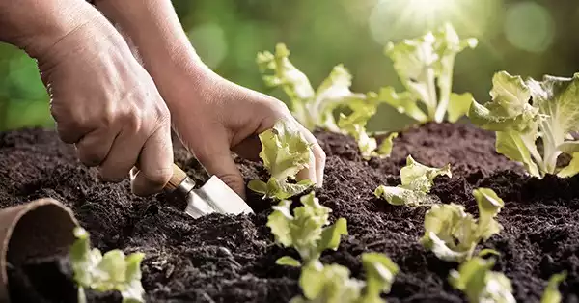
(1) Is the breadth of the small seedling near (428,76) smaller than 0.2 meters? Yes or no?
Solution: Yes.
